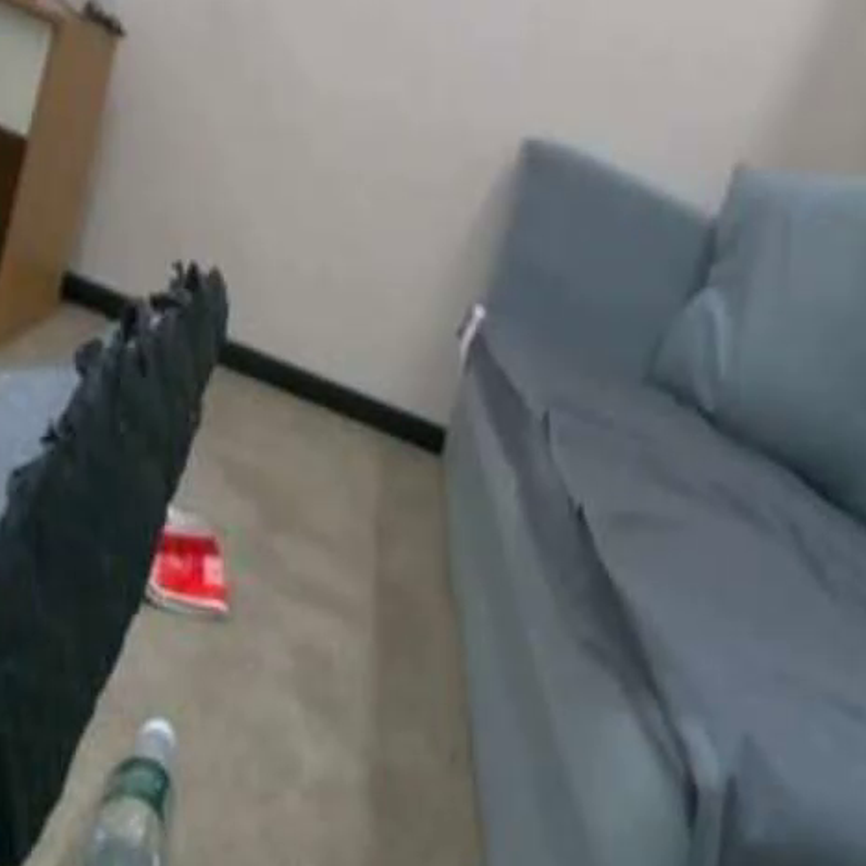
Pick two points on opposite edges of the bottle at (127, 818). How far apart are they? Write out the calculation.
Real span ~ 5.5 cm
Edges: (93, 815), (168, 822)
Apparent span = sqrt((168 - 93)**2 + (822 - 815)**2) = 75 px
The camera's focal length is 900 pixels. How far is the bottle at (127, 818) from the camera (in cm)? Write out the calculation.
Depth = focal length * real span / apparent span = 900 * 5.5 / 75 = 66.0 cm
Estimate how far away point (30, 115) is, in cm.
146.6
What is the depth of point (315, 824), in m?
0.871
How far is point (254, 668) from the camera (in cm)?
104.5
